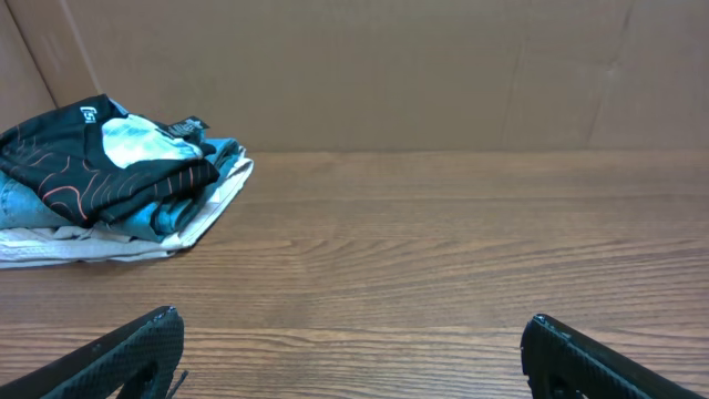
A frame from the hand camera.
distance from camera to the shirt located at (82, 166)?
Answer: 35.2 centimetres.
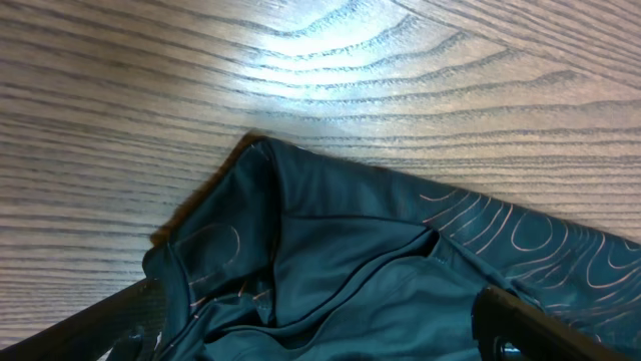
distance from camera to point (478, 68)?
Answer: 18.0 centimetres.
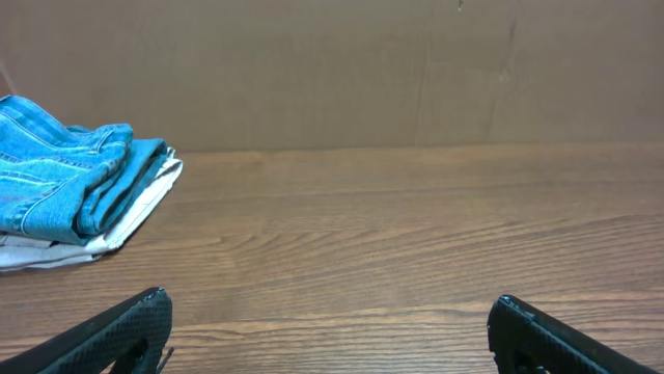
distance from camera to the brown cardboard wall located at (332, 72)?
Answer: 55.9 centimetres.
